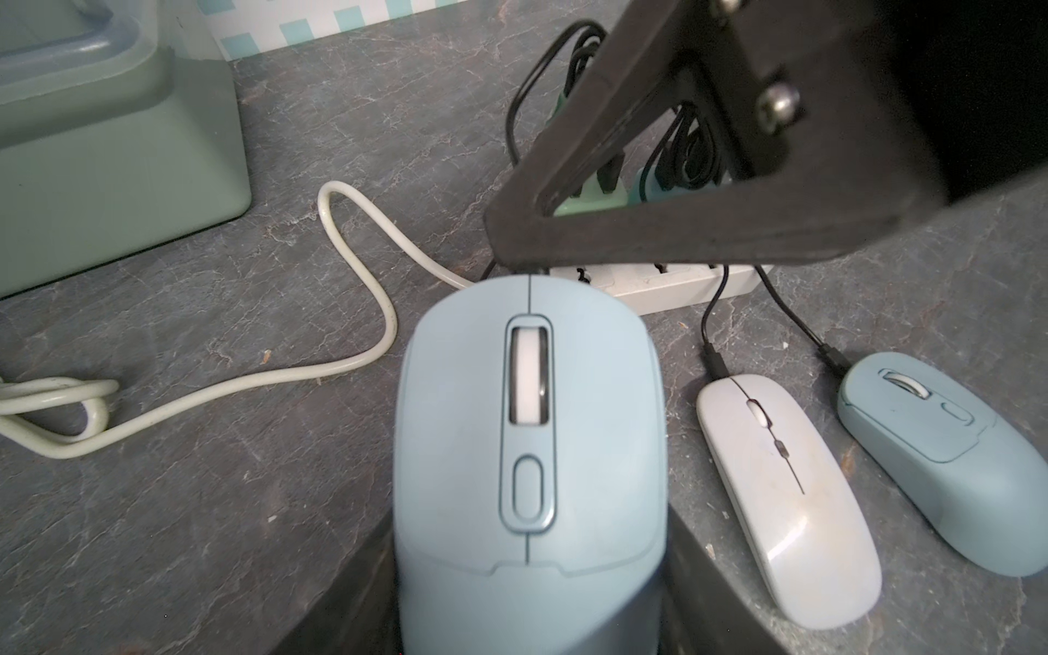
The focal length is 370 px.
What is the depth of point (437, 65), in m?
0.372
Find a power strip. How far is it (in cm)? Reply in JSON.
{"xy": [653, 287], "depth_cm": 21.6}
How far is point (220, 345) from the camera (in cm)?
22.9
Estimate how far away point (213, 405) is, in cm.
21.2
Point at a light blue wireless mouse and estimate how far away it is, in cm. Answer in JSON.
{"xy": [886, 387], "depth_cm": 19.9}
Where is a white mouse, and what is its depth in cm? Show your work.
Pixel: (795, 503)
Edge pixels: (740, 519), (843, 476)
Size in pixels = sqrt((843 - 740)^2 + (519 - 476)^2) = 112 px
Actual size: about 5.6 cm
Depth = focal length * actual size / size in pixels = 370 * 5.6 / 112 = 18.5 cm
